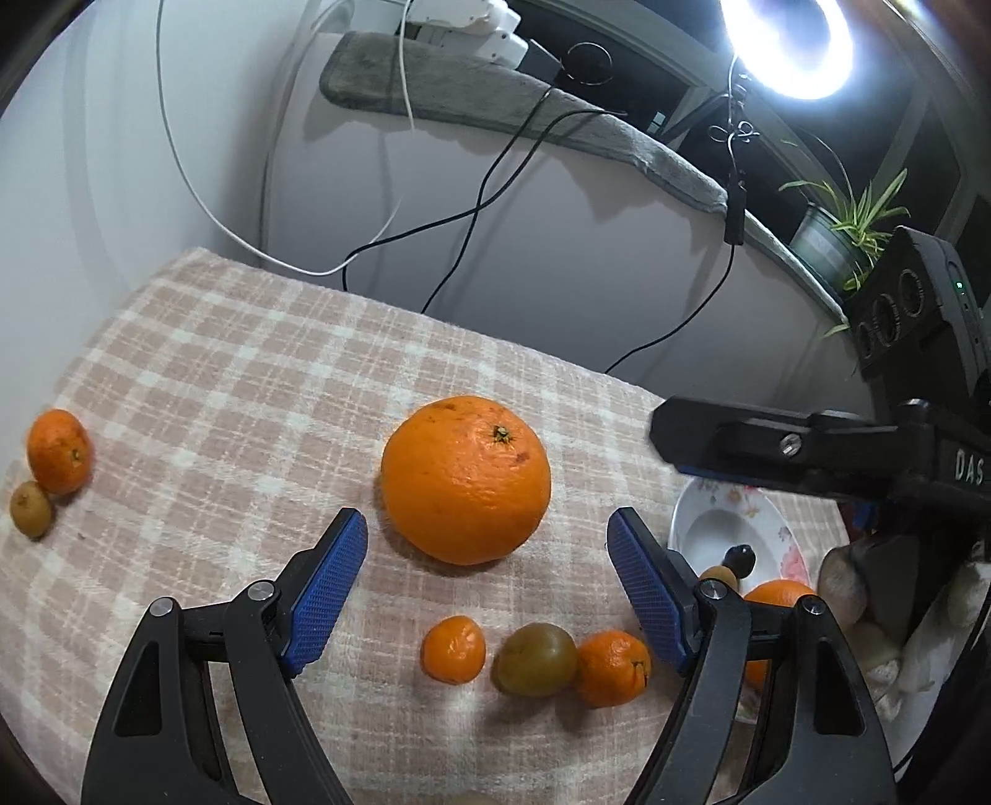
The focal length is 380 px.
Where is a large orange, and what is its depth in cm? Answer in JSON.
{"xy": [466, 474], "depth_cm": 13.7}
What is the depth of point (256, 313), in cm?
21.0
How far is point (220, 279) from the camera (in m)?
0.212
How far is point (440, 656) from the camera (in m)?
0.121
